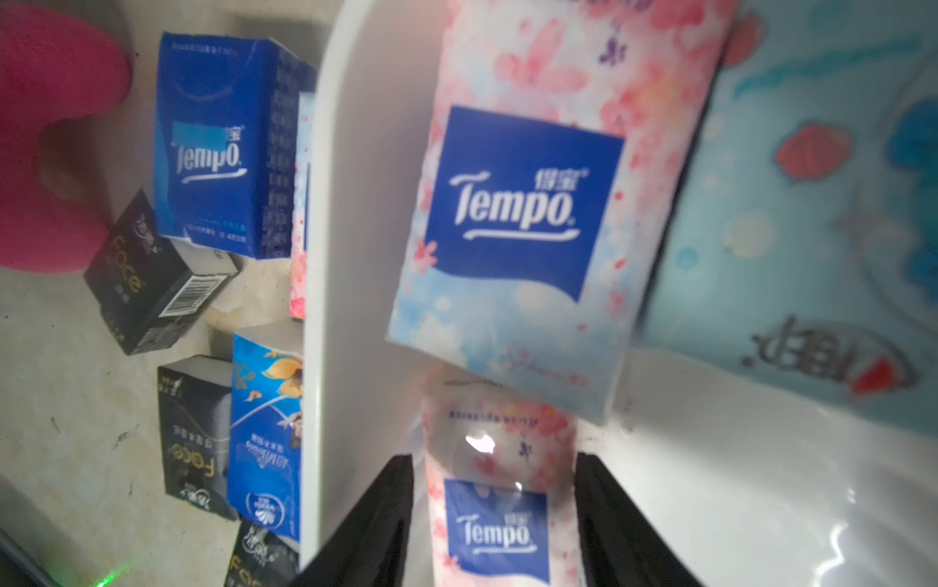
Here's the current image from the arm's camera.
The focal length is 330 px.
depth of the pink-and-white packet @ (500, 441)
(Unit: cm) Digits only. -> 9.7
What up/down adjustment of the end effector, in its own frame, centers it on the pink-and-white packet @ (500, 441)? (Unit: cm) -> up: 0.7
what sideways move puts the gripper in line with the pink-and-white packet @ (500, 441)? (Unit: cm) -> right: 0.5
